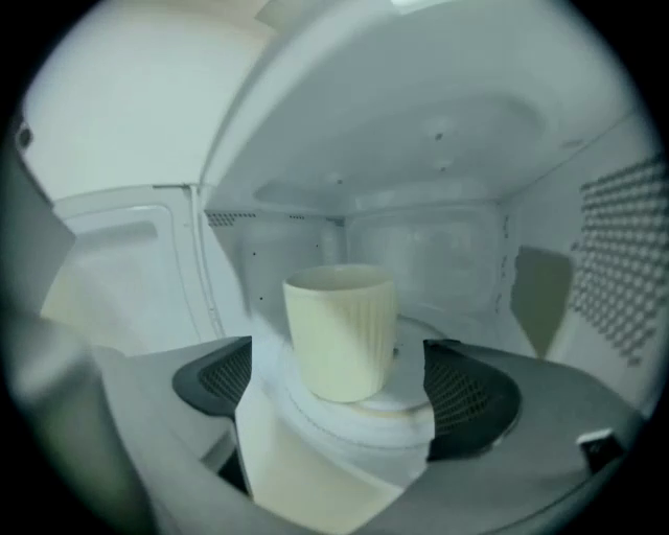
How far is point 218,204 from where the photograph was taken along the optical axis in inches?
5.13

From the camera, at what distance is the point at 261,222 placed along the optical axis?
184 mm

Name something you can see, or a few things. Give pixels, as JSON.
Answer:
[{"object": "microwave", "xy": [418, 147]}, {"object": "upright cup", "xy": [340, 329]}, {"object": "turntable", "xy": [355, 423]}]
